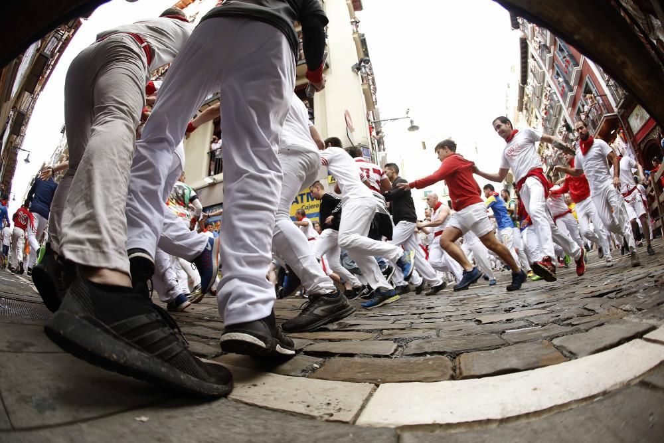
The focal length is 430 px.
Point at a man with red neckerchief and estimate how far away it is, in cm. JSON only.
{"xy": [534, 192], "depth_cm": 406.1}
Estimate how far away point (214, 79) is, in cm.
141.4
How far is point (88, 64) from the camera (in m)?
1.564
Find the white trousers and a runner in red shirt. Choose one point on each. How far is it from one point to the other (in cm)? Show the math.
White trousers: at (244, 150), depth ≈ 134.1 cm
Runner in red shirt: at (466, 214), depth ≈ 393.5 cm
Offset in the image plane ≈ 152.6 cm
Depth offset = 393.5 − 134.1 = 259.4 cm
Distance = √(offset in the image plane² + depth offset²) = √(152.6² + 259.4²) = 301.0 cm
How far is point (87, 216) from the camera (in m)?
1.005
